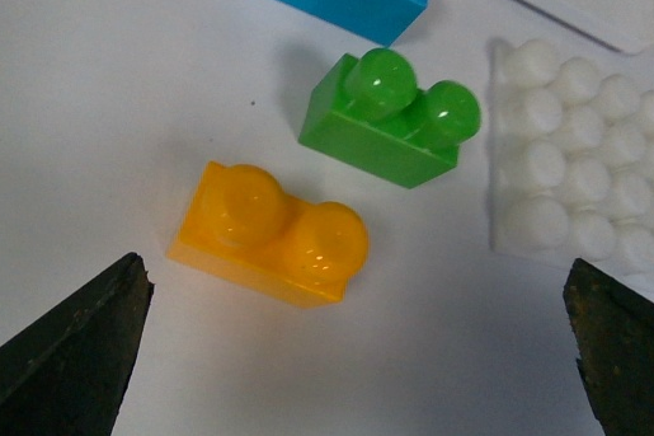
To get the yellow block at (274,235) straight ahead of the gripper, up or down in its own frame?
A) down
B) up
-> A
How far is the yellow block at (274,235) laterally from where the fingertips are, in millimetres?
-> Left 20 mm.
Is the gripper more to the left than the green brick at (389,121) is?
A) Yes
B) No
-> A
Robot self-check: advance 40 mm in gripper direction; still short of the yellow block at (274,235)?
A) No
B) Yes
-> B
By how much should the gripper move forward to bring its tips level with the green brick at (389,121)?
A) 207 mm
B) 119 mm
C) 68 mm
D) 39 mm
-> B
